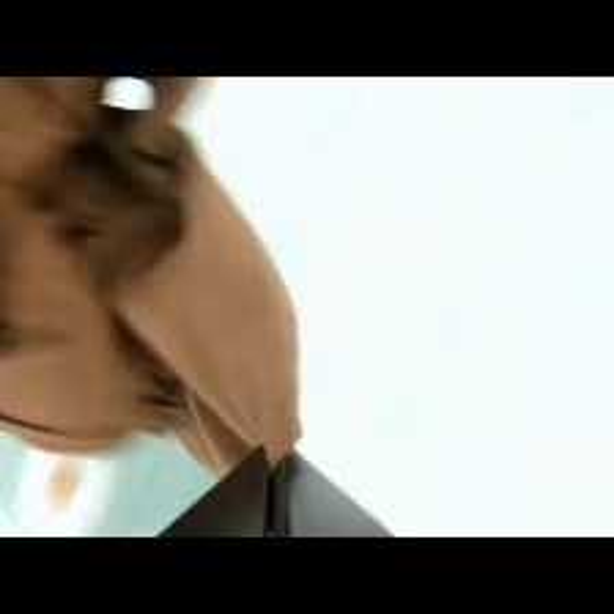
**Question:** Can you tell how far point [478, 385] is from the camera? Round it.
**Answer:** about 44 cm

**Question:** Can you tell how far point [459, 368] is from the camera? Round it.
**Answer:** about 44 cm

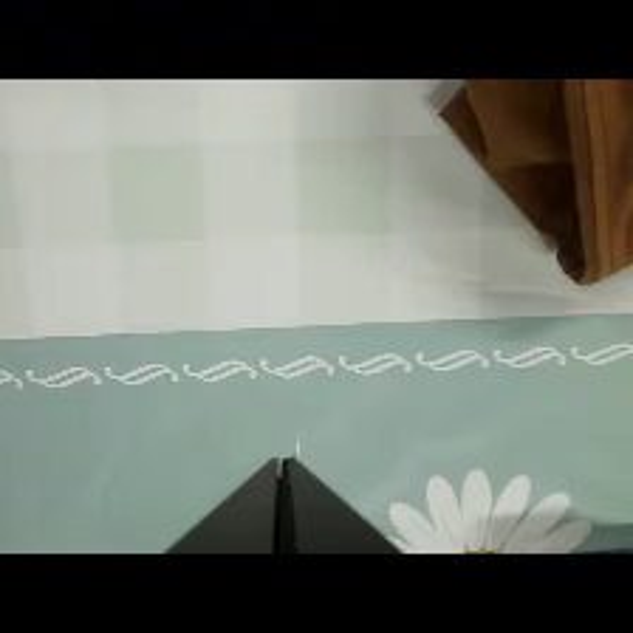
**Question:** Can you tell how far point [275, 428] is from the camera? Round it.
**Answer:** about 31 cm

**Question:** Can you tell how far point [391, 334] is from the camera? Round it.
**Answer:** about 30 cm

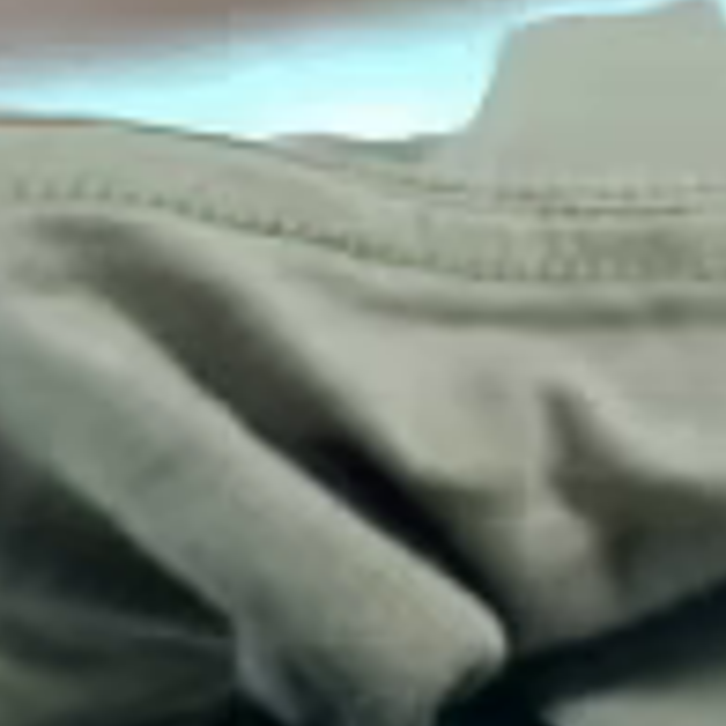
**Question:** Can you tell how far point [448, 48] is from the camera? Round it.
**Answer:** about 45 cm

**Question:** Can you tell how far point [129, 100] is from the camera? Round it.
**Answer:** about 48 cm

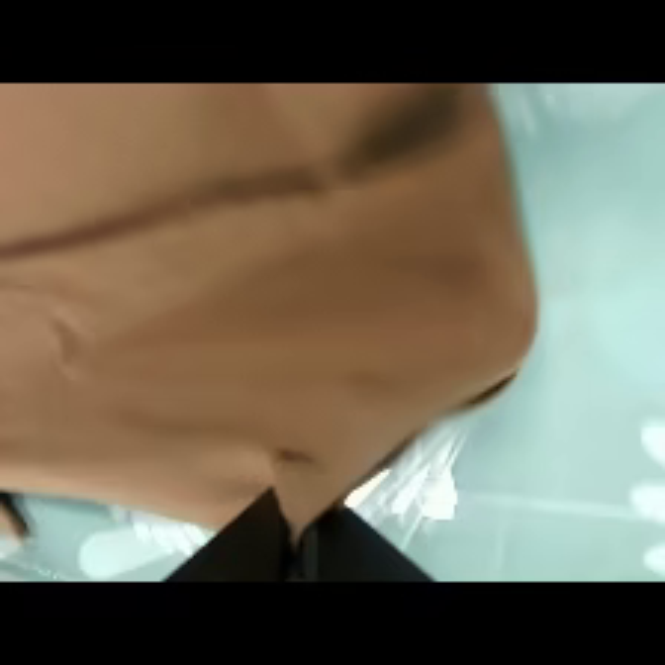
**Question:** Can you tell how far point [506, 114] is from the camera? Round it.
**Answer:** about 18 cm

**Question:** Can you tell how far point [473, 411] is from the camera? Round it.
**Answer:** about 23 cm

